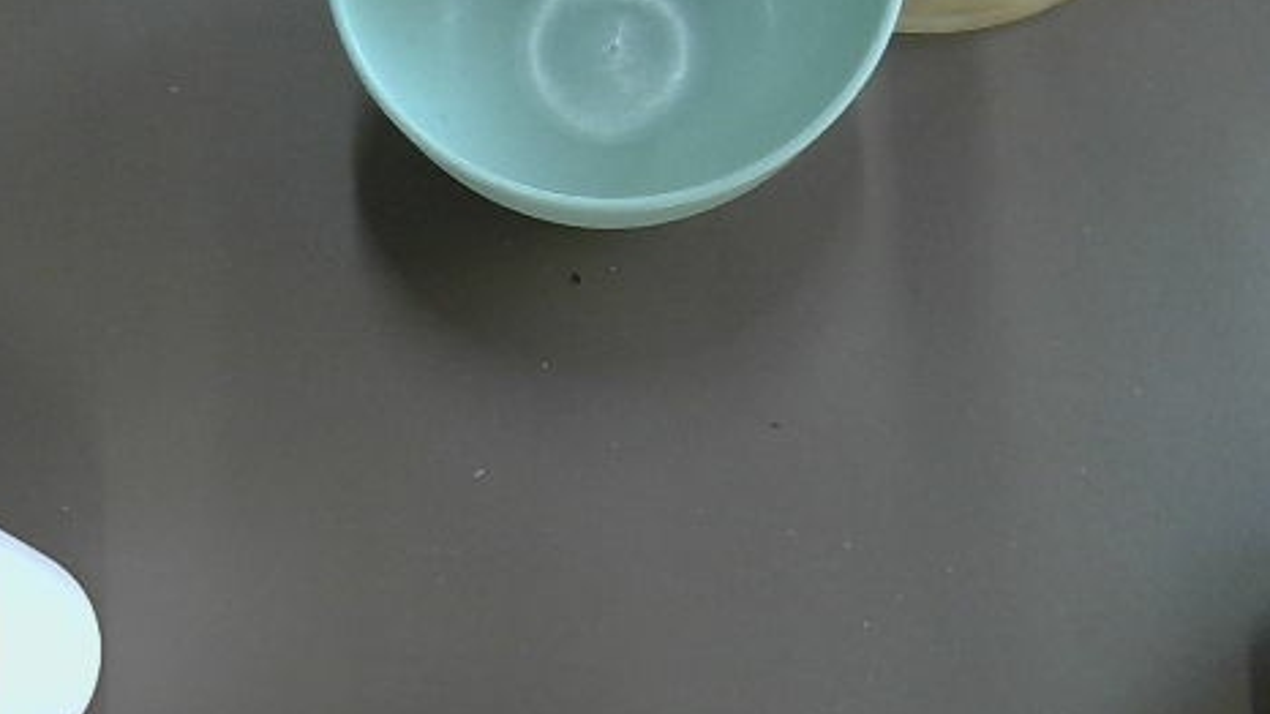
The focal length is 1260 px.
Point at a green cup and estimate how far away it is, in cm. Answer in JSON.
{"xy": [611, 23], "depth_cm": 33.7}
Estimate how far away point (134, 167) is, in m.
0.348
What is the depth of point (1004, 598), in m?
0.318
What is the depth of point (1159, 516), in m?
0.320
